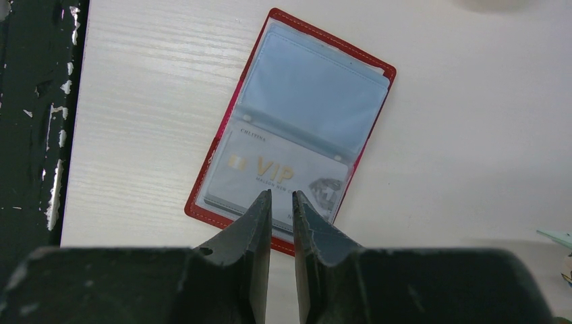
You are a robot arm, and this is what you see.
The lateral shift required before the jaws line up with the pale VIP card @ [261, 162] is 0.6 in to the left.
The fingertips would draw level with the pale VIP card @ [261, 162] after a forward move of 1.8 in.
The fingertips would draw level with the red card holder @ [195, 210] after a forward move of 0.8 in.
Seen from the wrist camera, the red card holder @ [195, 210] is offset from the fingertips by 2.3 in to the left.
